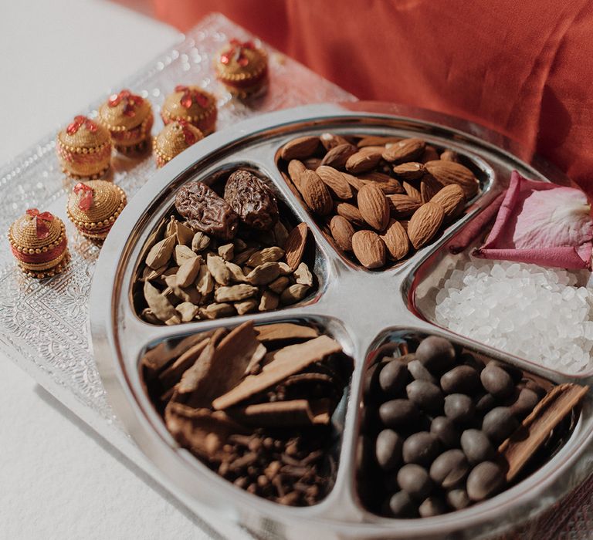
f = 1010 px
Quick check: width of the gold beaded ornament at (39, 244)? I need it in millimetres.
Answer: approx. 33 millimetres
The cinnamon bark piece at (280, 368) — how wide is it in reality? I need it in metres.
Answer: approx. 0.011 metres
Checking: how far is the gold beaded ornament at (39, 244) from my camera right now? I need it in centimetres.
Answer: approx. 46.6 centimetres
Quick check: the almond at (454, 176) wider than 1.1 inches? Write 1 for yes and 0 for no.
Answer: 0
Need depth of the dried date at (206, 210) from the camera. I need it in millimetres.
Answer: approx. 448 millimetres
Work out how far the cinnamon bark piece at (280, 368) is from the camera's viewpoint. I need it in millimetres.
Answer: approx. 409 millimetres
